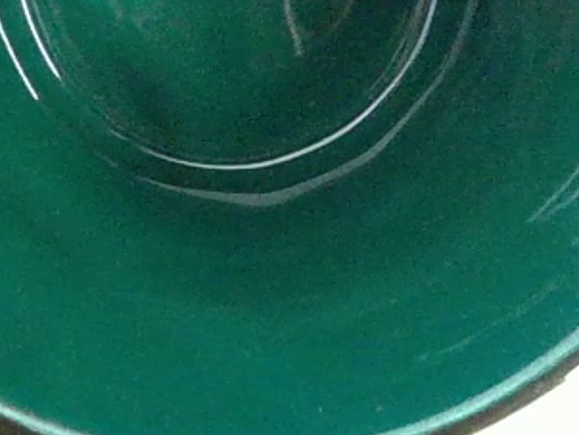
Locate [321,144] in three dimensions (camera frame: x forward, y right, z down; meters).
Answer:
(0.146, 0.006, -0.014)

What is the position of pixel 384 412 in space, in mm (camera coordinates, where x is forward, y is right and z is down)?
(80, 10, 21)

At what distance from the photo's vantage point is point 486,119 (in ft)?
0.386

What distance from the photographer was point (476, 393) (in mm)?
79

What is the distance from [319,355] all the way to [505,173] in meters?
0.038

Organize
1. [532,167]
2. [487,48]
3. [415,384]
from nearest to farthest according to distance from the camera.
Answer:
1. [415,384]
2. [532,167]
3. [487,48]

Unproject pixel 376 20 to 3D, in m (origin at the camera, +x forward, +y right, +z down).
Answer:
(0.147, 0.016, -0.038)

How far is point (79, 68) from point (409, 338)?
9.1 cm

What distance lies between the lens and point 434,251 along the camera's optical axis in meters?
0.105

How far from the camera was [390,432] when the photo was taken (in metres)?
0.078

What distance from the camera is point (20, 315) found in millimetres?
91

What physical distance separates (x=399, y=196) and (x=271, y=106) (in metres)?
0.042

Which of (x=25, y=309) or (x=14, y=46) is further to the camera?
(x=14, y=46)

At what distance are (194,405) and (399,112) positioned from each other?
2.86 inches

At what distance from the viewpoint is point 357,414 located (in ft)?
0.267

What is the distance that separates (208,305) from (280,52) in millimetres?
65

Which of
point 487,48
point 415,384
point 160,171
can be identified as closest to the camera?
point 415,384

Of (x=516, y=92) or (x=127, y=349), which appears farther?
(x=516, y=92)

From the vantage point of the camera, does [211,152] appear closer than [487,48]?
No

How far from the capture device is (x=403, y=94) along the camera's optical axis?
0.139 m

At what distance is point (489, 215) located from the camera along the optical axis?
104 mm

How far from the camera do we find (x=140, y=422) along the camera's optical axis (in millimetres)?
81
